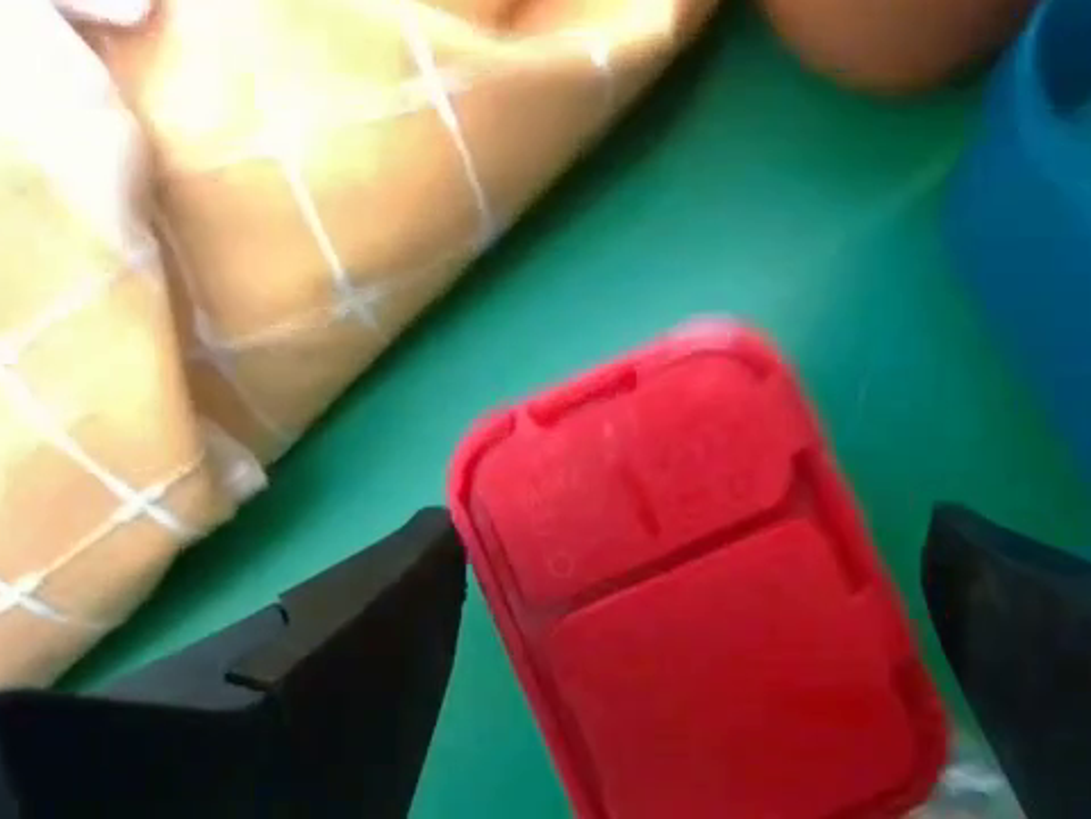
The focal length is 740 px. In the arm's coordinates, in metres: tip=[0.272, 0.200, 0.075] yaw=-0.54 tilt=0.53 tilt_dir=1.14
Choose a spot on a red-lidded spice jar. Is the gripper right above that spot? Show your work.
Red-lidded spice jar: pixel (685, 604)
Going straight down, the gripper lands at: (693, 546)
Gap right in the picture ≈ -0.002 m
Gap up in the picture ≈ -0.007 m
Picture right, in the arm's axes = (cos(yaw), sin(yaw)) = (cos(-0.54), sin(-0.54)) = (0.858, -0.514)
Picture up, in the arm's axes = (-sin(yaw), cos(yaw)) = (0.514, 0.858)
Move = gap right · picture right + gap up · picture up = -0.002 · (0.858, -0.514) + (-0.007) · (0.514, 0.858) = (-0.005, -0.005) m
New position = tip + move = (0.272, 0.200) + (-0.005, -0.005) = (0.267, 0.195) m
Length of the move = √((-0.005)² + (-0.005)²) = 0.007 m
Lined up (within 0.02 m)? 0.007 < 0.02, so yes
